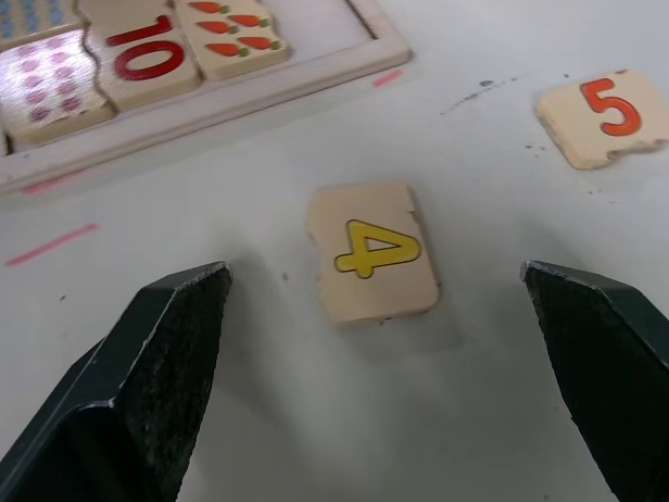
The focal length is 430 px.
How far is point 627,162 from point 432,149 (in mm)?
57

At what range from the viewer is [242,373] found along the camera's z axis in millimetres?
95

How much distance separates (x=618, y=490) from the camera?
6.8cm

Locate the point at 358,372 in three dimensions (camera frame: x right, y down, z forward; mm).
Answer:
(6, 27, 96)

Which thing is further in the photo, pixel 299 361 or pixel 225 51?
pixel 225 51

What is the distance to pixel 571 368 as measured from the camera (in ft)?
0.266

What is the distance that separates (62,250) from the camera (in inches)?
4.20

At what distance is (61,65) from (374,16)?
10.0 centimetres

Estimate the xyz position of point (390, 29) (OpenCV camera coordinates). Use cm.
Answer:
(1.9, -7.4, 14.0)

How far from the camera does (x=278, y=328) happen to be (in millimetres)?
99

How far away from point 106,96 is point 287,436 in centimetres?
10.6

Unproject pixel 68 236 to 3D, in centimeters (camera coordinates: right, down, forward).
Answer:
(-6.9, -0.4, 10.8)

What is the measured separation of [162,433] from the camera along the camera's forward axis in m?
0.065

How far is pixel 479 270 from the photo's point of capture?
0.107 metres

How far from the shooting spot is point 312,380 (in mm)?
95

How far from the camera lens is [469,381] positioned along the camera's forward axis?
0.311 ft

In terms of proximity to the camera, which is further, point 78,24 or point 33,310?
point 78,24

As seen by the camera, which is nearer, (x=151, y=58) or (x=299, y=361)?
(x=299, y=361)

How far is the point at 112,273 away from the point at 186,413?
4.8cm
